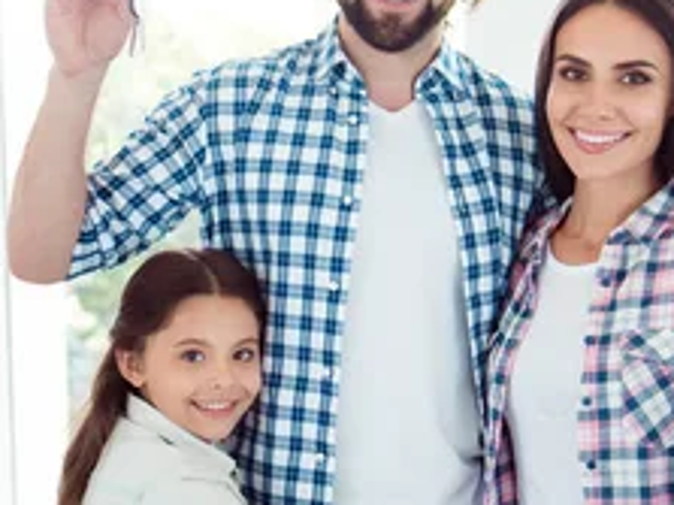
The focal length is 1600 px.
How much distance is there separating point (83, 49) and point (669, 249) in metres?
0.63

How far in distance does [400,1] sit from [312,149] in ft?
0.59

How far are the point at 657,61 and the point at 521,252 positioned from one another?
0.25m

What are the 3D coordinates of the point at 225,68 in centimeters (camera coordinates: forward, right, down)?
(180, -13, -21)

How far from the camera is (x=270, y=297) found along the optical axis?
5.67ft

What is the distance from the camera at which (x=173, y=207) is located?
1794 millimetres

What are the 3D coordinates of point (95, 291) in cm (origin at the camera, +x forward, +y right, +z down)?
(400, -61, 10)

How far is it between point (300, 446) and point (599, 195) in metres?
0.40

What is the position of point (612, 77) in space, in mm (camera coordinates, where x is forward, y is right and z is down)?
(1637, 270, -172)

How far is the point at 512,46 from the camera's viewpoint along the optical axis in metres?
3.32

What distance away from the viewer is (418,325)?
171 centimetres

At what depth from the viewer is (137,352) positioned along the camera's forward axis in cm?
173

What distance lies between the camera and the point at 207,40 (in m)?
3.86

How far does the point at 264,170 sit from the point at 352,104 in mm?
119

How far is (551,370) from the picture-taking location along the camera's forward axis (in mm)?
1636

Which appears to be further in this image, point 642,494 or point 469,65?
point 469,65

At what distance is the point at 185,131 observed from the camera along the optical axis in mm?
1774

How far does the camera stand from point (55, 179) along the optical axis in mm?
1693

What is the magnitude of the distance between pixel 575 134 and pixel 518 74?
5.47ft
